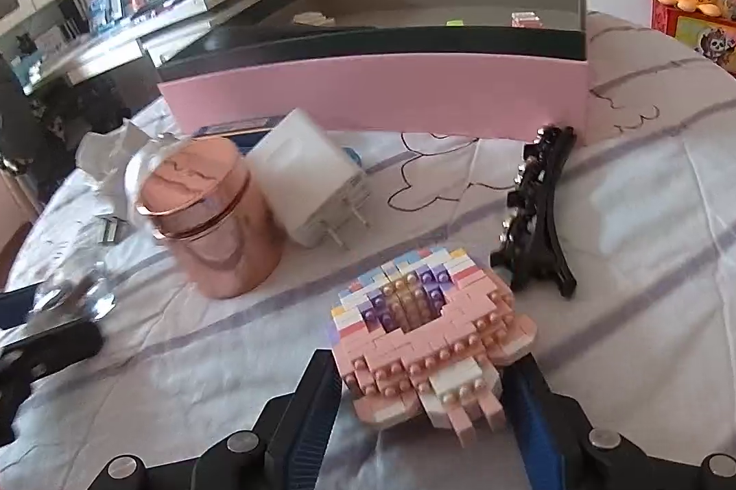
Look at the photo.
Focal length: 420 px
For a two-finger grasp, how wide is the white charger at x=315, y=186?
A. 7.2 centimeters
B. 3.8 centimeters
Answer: B
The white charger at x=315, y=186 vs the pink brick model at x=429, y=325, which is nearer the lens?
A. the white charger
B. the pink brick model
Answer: B
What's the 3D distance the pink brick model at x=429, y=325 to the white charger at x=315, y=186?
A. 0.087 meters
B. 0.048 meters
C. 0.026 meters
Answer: A
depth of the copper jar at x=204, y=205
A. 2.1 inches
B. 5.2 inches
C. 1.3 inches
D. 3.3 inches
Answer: B
